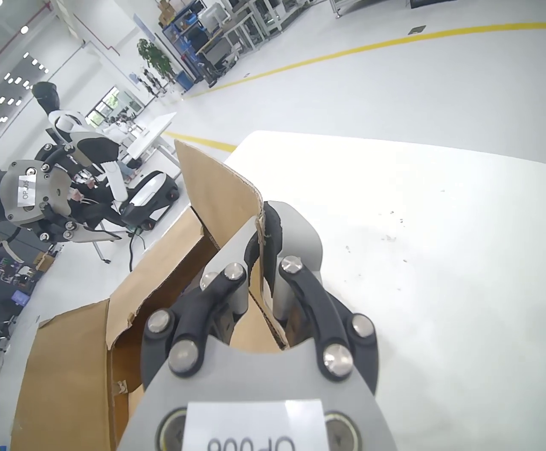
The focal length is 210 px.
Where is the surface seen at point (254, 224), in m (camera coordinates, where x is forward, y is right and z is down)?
(0.115, -0.005, 0.002)

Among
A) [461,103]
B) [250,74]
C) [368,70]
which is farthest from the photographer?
[250,74]

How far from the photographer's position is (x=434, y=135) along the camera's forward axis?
3.309ft

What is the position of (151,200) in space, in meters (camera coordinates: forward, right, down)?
(2.030, -1.103, -0.207)

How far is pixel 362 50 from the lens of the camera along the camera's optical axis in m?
1.812

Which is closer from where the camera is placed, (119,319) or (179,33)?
(119,319)

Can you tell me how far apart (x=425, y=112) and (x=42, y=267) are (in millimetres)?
6193

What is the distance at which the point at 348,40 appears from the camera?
206.5 cm

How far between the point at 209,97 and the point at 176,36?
2.338 meters

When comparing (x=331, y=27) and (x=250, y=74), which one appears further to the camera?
(x=250, y=74)

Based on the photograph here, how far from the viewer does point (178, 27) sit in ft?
15.189

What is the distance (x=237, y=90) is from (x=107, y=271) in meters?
3.186

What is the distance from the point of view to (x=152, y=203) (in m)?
2.043

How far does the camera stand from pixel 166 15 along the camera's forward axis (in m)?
4.504

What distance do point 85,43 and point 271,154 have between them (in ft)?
25.407

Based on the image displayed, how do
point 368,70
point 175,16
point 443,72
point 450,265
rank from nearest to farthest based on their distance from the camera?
point 450,265, point 443,72, point 368,70, point 175,16

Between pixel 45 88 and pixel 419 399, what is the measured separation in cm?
274.3

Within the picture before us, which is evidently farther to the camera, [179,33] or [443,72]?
[179,33]

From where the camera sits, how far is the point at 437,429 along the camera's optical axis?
0.181 m

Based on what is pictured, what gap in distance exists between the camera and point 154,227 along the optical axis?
2295mm

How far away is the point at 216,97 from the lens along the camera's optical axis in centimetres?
372.4

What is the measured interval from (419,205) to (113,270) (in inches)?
110.82

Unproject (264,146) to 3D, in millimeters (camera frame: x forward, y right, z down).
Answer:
(668, 5, -243)
